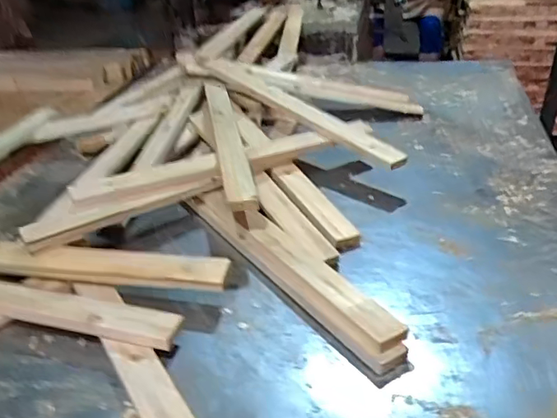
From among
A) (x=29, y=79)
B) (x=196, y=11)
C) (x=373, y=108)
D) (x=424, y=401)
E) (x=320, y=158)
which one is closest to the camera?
(x=424, y=401)

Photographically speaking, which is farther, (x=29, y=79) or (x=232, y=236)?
(x=29, y=79)

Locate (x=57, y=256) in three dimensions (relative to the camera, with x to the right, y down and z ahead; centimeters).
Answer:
(-27.0, 5.8, 67.8)

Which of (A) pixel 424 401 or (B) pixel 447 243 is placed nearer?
(A) pixel 424 401

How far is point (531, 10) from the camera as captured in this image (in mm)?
2276

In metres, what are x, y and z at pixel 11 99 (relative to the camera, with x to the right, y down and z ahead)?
(-0.609, -0.250, 1.266)

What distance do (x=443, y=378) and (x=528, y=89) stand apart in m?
2.104

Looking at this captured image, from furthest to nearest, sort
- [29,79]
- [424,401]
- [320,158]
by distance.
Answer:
[29,79] > [320,158] > [424,401]

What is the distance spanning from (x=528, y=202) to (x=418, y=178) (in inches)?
6.67

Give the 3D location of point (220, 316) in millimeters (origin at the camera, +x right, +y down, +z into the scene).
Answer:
(-67, 124, 644)

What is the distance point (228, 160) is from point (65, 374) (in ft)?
1.192

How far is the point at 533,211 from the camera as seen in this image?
79.7cm

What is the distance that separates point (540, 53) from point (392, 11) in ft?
2.217

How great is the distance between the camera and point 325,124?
973mm

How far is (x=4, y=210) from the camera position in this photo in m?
0.862

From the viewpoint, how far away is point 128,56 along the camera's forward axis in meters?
1.439

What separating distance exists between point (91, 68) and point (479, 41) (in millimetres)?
1683

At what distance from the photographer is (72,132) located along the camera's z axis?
3.477 feet

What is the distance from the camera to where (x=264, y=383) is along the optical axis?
0.547m

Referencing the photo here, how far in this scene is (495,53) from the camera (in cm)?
232.9

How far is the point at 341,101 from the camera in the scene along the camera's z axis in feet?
3.833

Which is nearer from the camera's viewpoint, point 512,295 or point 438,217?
point 512,295

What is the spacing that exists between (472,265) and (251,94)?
57.1cm
